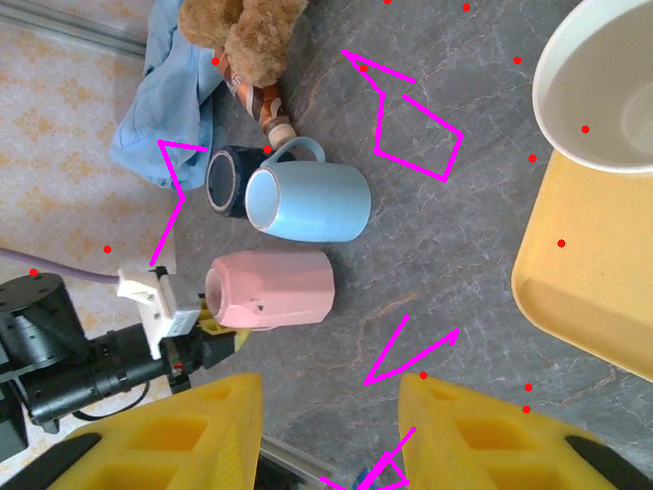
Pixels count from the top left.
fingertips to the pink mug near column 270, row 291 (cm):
28.6
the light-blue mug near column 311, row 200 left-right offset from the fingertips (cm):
1.8 left
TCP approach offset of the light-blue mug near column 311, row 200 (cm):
27.3
